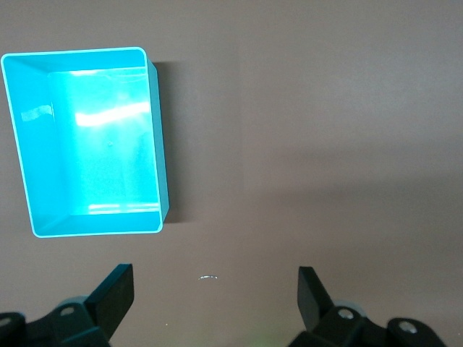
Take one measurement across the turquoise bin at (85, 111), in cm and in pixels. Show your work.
Actual size ~ 32.3 cm
Edges: (77, 51), (94, 234)
Size in the image = sqrt((94 - 77)**2 + (234 - 51)**2) = 184 px
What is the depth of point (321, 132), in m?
0.582
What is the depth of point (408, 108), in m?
0.574
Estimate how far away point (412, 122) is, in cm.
57.9
